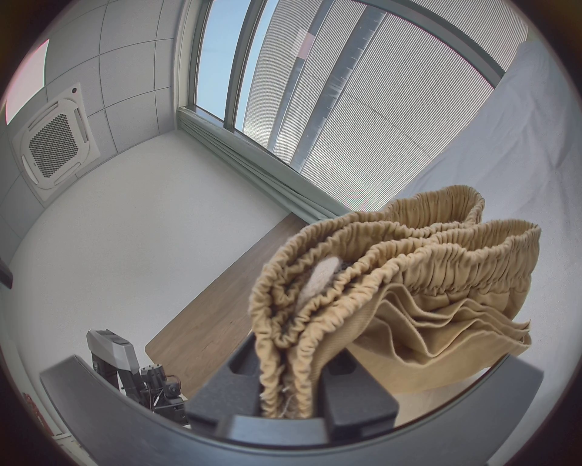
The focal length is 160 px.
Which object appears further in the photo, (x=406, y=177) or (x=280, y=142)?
(x=280, y=142)

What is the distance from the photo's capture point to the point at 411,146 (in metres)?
0.686

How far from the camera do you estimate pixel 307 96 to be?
870mm

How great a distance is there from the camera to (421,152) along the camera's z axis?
67.0 cm

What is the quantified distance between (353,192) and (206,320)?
49.44 inches

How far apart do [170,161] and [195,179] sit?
479 mm

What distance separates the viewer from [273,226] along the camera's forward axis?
1.288m

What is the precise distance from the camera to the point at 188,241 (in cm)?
100.8

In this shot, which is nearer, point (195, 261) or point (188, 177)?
point (195, 261)

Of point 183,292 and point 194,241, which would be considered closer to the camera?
point 183,292

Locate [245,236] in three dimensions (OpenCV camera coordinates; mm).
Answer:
(-338, 20, 1156)

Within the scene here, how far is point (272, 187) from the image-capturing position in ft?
4.236

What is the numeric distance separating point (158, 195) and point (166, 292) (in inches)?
34.34

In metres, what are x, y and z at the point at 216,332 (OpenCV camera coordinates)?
(-0.414, 0.559, 0.750)

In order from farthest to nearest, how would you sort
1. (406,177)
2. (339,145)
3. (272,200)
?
(272,200) > (339,145) > (406,177)

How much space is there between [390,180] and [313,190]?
0.544m

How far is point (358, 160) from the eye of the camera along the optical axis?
920mm

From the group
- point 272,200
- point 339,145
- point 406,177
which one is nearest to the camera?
point 406,177

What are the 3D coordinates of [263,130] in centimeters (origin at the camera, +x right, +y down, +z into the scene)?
(-23.4, -90.9, 122.5)

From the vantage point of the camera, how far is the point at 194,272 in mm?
905

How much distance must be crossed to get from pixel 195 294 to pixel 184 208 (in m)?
0.710

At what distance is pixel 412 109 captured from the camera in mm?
573

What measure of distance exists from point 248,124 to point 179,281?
4.728 feet
